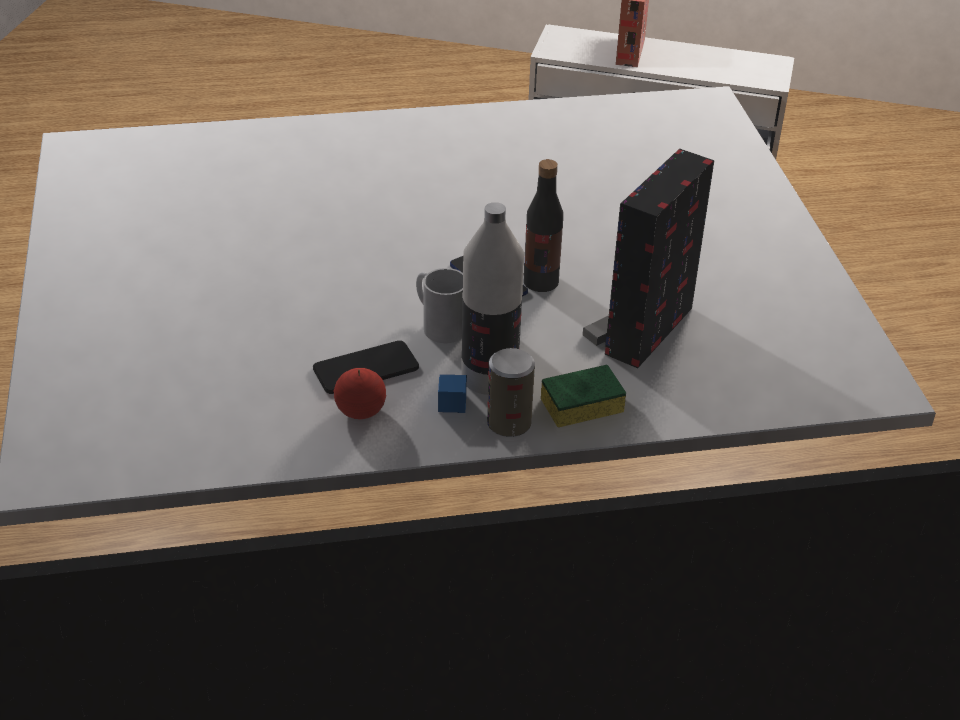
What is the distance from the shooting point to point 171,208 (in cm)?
247.0

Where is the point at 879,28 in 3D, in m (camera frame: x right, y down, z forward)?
(1.303, -1.081, 4.489)

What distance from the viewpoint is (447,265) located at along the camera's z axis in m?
2.355

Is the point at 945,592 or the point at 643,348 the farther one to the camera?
the point at 643,348

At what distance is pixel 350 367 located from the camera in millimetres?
2131

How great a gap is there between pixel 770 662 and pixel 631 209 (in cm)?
66.2

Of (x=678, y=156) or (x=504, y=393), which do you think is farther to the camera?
(x=678, y=156)

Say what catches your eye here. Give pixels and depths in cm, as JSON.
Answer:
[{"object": "block", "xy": [452, 393], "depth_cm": 204.2}, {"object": "bottle", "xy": [490, 296], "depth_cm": 198.0}]

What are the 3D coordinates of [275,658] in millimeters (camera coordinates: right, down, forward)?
(-246, 359, 1655)

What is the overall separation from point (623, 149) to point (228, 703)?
4.591 ft

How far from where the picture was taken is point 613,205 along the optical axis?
2507 mm

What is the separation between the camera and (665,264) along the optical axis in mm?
2081

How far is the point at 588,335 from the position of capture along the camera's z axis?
7.223 ft

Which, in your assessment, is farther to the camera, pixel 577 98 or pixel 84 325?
pixel 577 98

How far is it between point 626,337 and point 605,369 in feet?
0.244

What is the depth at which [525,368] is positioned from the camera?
6.435 feet

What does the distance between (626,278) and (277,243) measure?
0.664 metres

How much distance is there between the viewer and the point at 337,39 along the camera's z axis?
4904 millimetres
